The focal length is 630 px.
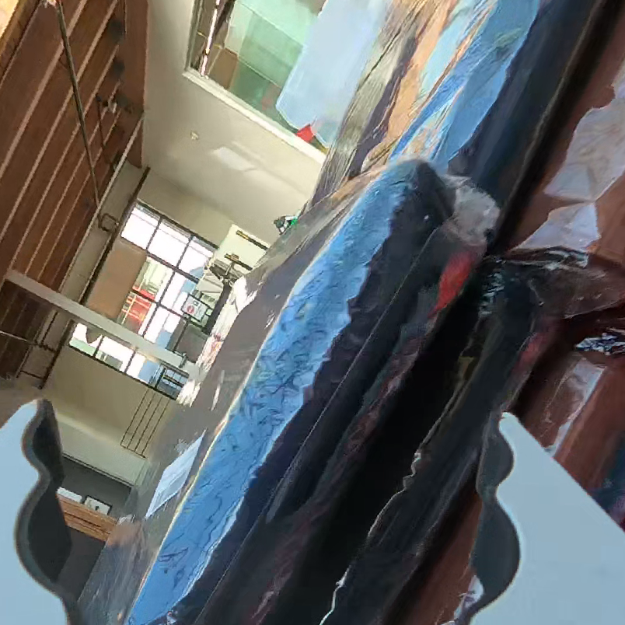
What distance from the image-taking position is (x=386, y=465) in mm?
241

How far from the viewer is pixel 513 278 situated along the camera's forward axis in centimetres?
25.5

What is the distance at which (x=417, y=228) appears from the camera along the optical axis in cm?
21.2

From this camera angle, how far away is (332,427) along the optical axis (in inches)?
7.96

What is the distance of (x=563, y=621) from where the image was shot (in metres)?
0.075

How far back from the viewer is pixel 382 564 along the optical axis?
8.97 inches
